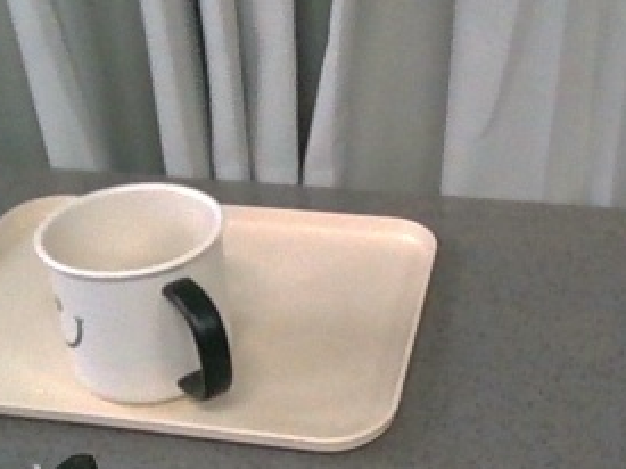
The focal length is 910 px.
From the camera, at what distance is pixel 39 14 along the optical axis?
67.3 cm

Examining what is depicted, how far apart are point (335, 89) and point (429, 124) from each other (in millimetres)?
73

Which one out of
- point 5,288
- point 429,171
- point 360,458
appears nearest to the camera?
point 360,458

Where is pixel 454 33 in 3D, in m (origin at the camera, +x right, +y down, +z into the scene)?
(0.094, -0.132, 0.598)

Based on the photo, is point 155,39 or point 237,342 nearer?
point 237,342

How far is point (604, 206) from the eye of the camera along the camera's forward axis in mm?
657

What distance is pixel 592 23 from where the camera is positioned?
1.880ft

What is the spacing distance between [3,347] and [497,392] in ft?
0.936

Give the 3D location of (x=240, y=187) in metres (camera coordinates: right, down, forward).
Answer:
(-0.054, -0.035, 0.710)

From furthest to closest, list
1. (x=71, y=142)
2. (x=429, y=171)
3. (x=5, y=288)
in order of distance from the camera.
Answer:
(x=71, y=142) > (x=429, y=171) > (x=5, y=288)

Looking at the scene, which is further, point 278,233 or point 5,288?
point 278,233

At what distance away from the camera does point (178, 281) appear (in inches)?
17.75

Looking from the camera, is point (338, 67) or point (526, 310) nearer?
point (526, 310)

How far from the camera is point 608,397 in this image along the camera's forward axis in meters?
0.468

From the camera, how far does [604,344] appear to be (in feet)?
1.671

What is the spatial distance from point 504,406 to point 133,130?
40.4 centimetres

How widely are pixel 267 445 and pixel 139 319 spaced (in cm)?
8.9

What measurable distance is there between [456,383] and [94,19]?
15.67 inches

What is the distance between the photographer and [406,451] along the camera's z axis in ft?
1.458

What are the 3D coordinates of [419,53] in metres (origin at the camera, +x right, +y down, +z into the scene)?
(0.077, -0.128, 0.645)

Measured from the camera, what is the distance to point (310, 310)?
21.93 inches

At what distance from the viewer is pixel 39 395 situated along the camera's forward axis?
50.1 centimetres

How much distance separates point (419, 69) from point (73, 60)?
0.844 feet
